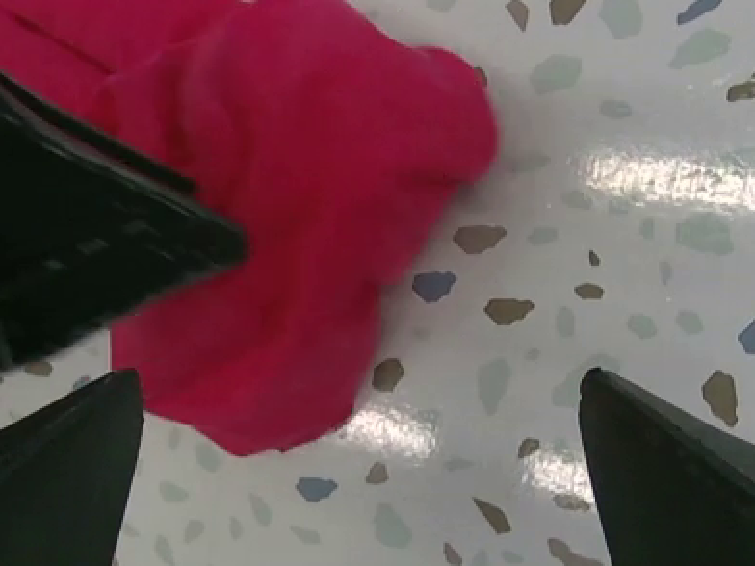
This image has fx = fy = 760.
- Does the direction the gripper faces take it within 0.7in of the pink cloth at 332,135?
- No.
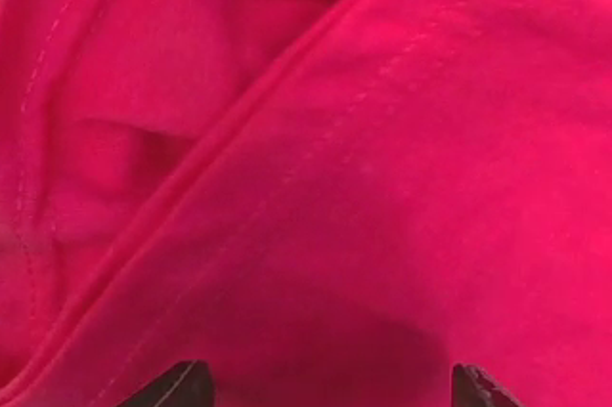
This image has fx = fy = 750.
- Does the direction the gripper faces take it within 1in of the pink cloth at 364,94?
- No.
